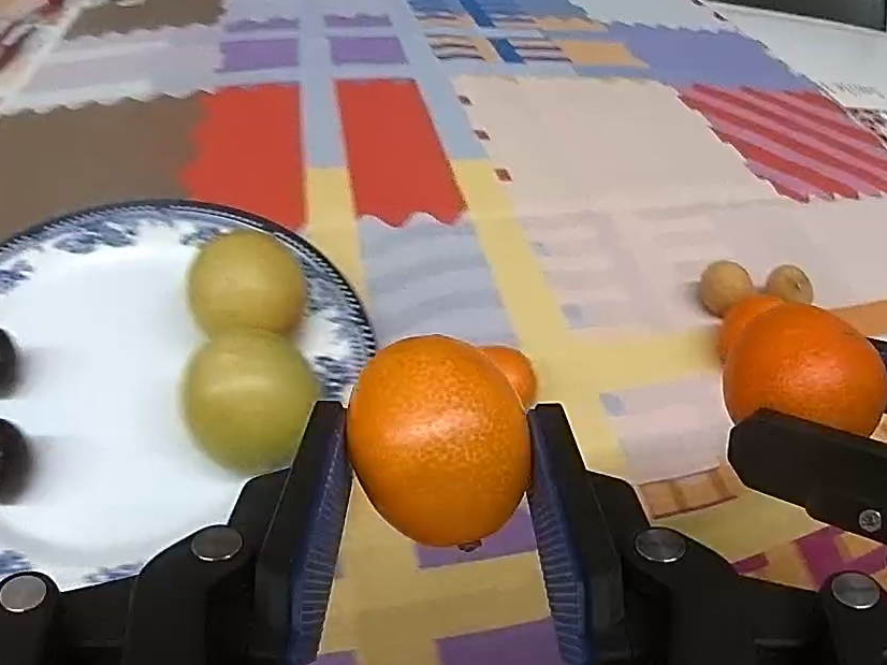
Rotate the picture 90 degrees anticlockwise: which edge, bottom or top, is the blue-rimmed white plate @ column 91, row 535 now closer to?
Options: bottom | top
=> bottom
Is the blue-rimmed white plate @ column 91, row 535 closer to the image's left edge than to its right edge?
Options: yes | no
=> yes
